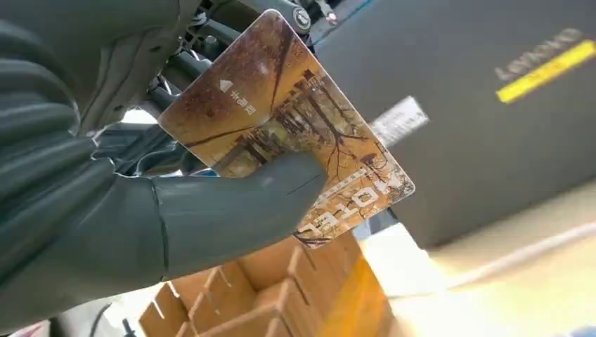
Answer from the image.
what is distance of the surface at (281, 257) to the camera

267 millimeters.

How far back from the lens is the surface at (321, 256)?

218 millimeters.

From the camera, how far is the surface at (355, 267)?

254 millimeters.

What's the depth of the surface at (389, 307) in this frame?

280 millimeters.

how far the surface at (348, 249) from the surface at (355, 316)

54 millimeters.

